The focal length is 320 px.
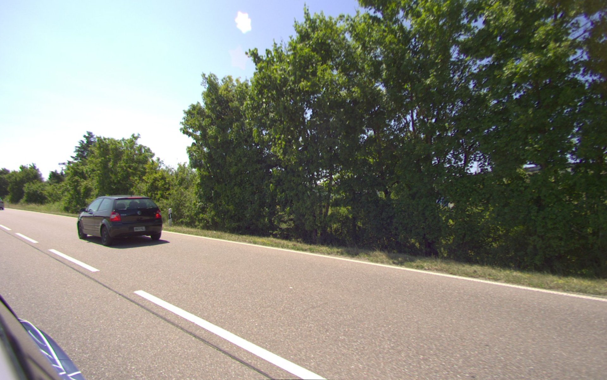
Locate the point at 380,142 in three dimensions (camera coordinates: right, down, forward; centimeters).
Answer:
(246, -135, 955)

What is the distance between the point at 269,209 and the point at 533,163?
25.9 ft

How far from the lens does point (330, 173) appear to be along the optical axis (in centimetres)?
1022

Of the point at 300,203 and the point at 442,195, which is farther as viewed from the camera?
the point at 300,203

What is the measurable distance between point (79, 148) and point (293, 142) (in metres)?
70.5

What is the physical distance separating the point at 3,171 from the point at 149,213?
8775 centimetres

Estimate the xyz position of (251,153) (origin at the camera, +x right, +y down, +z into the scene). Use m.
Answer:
(-1.83, -1.34, 12.26)

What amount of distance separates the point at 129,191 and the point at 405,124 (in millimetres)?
19255

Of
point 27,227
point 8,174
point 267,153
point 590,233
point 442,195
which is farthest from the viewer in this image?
point 8,174

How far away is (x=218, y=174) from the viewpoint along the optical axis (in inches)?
548

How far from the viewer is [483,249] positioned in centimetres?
771

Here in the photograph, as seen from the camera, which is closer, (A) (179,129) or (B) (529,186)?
(B) (529,186)

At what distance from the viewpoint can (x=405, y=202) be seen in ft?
27.6

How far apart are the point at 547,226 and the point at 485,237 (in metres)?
1.14

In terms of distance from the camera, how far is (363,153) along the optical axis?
8.57m

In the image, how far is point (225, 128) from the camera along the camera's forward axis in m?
13.1

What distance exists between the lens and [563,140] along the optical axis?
20.3 feet

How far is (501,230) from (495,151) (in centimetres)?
254

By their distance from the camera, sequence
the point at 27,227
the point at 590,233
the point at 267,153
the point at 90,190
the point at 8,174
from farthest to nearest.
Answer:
the point at 8,174 > the point at 90,190 > the point at 27,227 > the point at 267,153 > the point at 590,233

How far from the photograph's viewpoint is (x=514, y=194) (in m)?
6.80

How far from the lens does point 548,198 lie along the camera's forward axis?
666 centimetres

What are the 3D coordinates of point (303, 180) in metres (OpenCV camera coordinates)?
(0.16, -0.28, 10.32)

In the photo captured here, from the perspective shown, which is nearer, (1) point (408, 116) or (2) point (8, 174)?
(1) point (408, 116)
